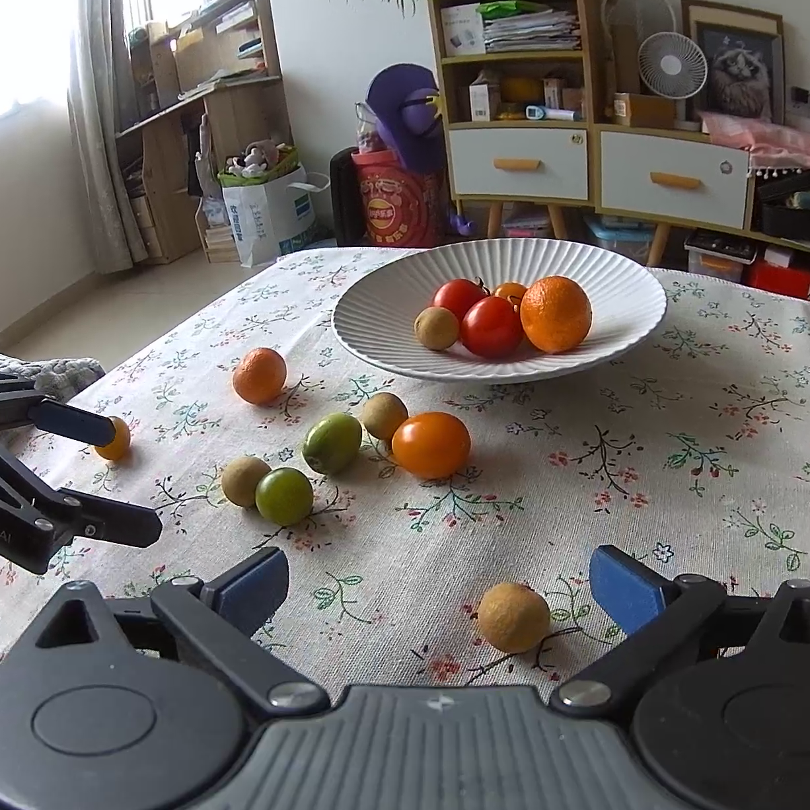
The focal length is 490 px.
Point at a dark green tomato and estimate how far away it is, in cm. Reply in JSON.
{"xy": [284, 494], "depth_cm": 21.3}
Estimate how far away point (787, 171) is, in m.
0.767
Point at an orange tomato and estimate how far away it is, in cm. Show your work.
Pixel: (432, 445)
Endpoints: (390, 446), (471, 446)
Span in the image = 471 − 390 = 81 px
Physical span ≈ 3.8 cm
Depth = focal length × physical span ÷ span in the image = 490 × 3.8 ÷ 81 = 23.0 cm
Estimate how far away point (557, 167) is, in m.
1.035
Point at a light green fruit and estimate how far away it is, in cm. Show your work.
Pixel: (330, 441)
Endpoints: (308, 465), (359, 422)
Span in the image = √((359 − 308)² + (465 − 422)²) = 67 px
Physical span ≈ 3.3 cm
Depth = focal length × physical span ÷ span in the image = 490 × 3.3 ÷ 67 = 24.1 cm
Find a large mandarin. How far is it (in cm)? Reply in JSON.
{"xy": [555, 315], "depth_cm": 24.9}
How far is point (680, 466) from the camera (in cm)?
22.1
